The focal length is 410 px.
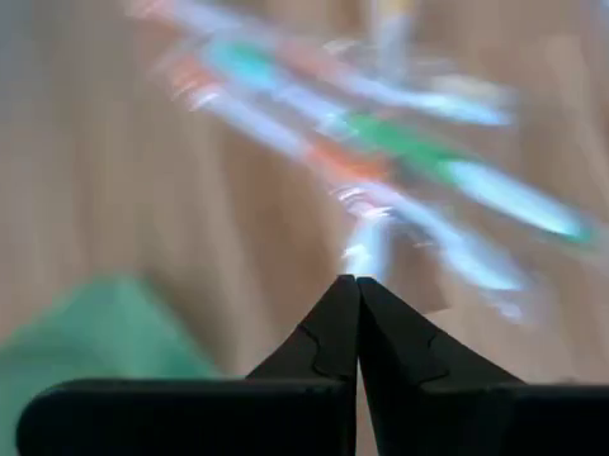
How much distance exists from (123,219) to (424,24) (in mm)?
170

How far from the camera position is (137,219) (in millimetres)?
192

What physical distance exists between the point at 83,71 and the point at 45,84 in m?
0.020

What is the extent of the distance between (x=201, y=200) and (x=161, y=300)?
0.158 feet

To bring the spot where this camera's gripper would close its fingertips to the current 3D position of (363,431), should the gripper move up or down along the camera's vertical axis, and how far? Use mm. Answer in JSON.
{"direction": "down", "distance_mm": 65}

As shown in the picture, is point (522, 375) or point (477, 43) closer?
point (522, 375)

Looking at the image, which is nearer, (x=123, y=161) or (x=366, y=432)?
(x=366, y=432)

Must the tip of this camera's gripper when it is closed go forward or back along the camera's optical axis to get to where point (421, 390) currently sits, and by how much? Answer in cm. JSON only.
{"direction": "back", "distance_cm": 5.2}

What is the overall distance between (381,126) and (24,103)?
0.175 meters

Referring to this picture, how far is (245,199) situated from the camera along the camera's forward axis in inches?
7.47

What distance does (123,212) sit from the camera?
19.3 centimetres

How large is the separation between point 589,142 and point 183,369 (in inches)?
8.06

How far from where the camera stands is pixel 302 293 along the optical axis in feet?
0.592

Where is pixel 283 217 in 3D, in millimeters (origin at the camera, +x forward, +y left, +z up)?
(187, 9, 5)

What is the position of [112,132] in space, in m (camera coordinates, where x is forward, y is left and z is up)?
(0.200, 0.092, 0.046)

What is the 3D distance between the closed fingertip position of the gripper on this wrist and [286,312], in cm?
7.6

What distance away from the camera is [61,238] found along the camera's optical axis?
19.3 centimetres

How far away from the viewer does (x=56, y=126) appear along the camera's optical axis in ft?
0.666

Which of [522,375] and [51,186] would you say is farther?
[51,186]

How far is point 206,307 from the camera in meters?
0.183

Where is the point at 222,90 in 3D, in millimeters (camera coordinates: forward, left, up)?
(198, 39, 66)

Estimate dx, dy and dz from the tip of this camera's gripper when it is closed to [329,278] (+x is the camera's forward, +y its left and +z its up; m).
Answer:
(0.072, 0.003, -0.002)

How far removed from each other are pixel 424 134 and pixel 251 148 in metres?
0.079

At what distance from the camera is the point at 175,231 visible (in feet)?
0.622

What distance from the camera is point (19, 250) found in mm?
194
